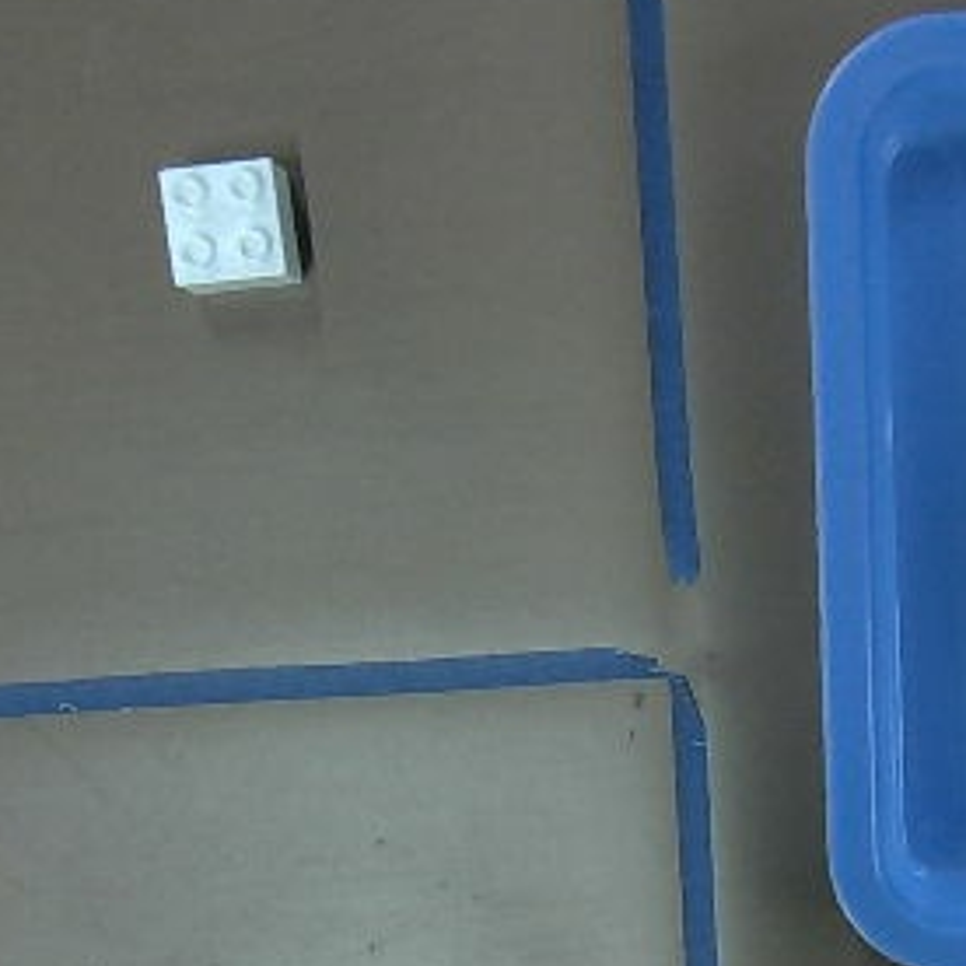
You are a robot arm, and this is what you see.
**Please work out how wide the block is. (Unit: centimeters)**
4 centimetres

